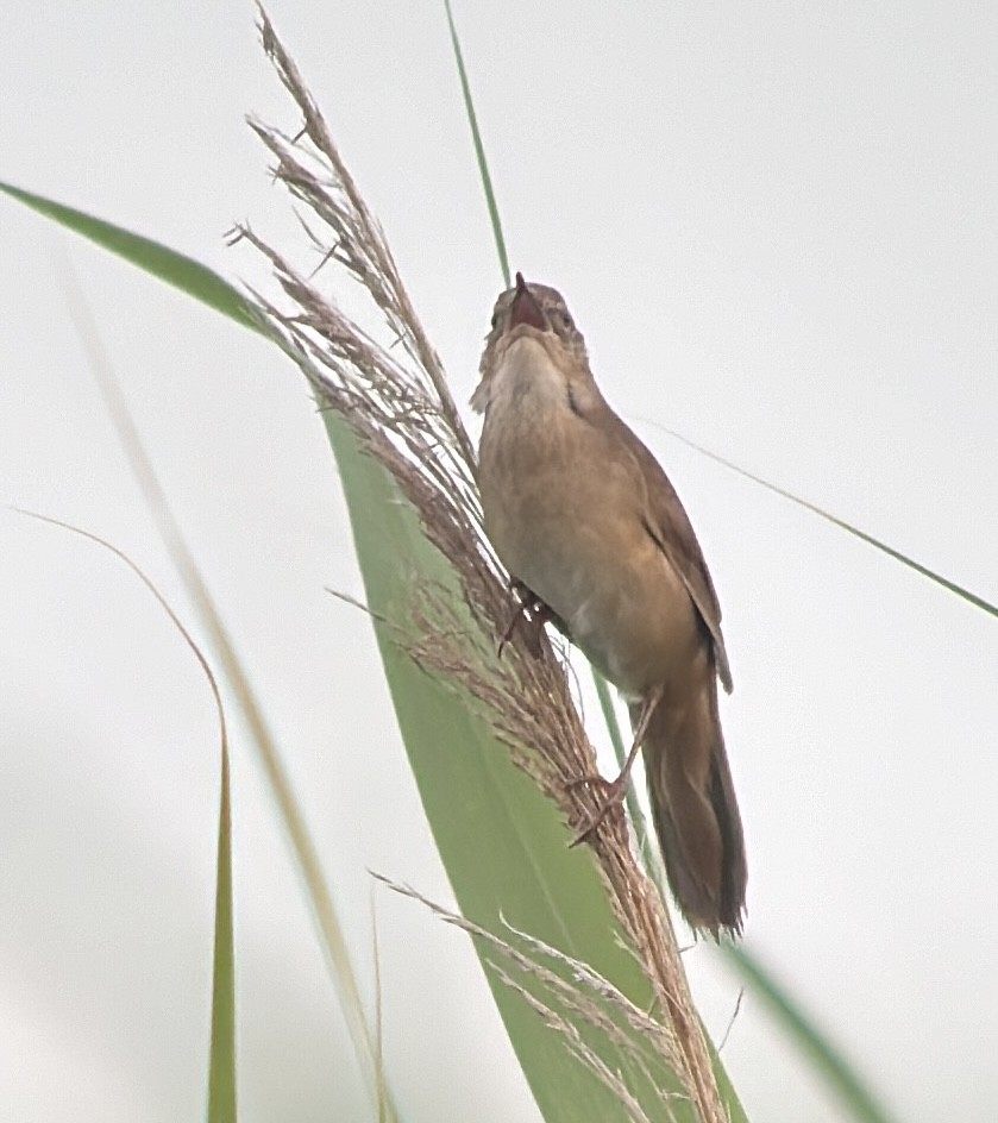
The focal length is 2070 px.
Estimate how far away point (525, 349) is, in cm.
40.0
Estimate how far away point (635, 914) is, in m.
0.298
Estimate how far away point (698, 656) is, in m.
0.418
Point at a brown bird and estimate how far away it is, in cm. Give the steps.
Pixel: (614, 583)
Opposite edges: (504, 293), (738, 930)
Size in pixels = √((738 − 504)² + (930 − 293)²) = 679 px
True size ≈ 13.3 cm
Depth = focal length × true size ÷ size in pixels = 2070 × 13.3 ÷ 679 = 40.5 cm
